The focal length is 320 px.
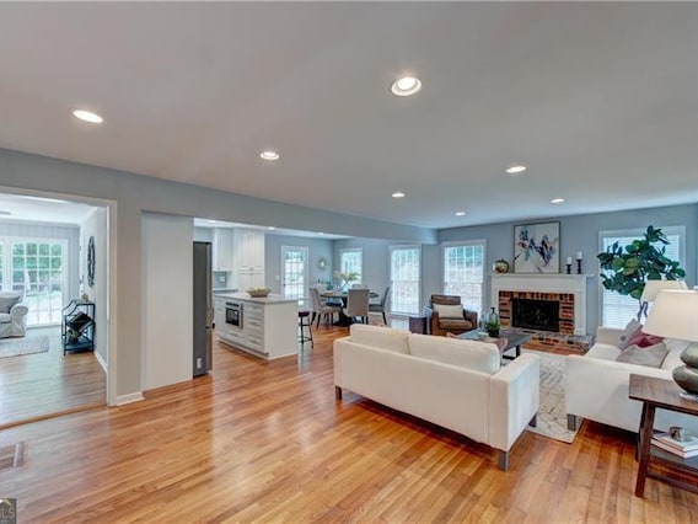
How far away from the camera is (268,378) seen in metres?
4.10

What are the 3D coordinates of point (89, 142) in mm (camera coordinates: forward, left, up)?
(2471, 2088, 960)

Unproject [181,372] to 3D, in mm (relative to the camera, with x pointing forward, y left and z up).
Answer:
(3889, 2093, -1366)

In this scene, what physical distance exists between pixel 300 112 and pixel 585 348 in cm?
585

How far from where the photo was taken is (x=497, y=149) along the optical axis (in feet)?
9.03

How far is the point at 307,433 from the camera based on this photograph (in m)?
2.76

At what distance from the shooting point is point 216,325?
6562mm

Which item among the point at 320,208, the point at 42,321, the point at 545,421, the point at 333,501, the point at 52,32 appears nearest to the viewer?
the point at 52,32

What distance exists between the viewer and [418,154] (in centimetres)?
286

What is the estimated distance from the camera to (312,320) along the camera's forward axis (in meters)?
7.57

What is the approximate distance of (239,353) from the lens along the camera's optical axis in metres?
5.30

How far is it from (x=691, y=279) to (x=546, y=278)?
193cm

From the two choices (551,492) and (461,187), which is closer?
(551,492)

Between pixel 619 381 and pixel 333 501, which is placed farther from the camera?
pixel 619 381

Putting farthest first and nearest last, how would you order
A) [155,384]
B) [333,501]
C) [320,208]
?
1. [320,208]
2. [155,384]
3. [333,501]

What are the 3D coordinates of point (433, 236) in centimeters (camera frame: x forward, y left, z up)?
(823, -209, 64)

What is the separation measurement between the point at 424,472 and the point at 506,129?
249cm

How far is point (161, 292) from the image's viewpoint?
3.71 m

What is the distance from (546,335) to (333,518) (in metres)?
5.89

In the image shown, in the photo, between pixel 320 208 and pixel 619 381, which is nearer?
pixel 619 381

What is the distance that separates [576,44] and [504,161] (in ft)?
5.45

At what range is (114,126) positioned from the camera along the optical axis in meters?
2.20

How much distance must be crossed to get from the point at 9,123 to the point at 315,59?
232cm
